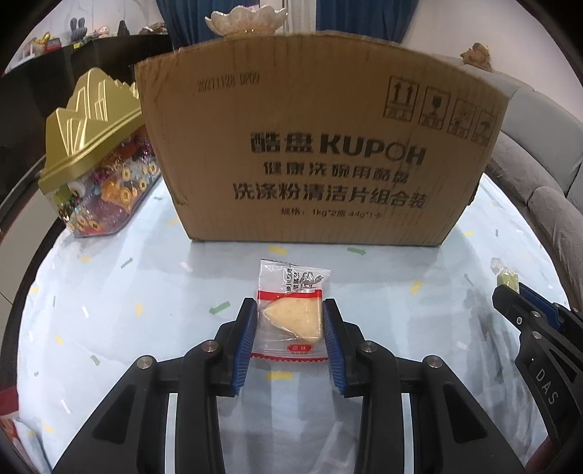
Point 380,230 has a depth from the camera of 166 millimetres.
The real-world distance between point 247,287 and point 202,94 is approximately 129 millimetres.
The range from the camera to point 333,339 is 87 millimetres.
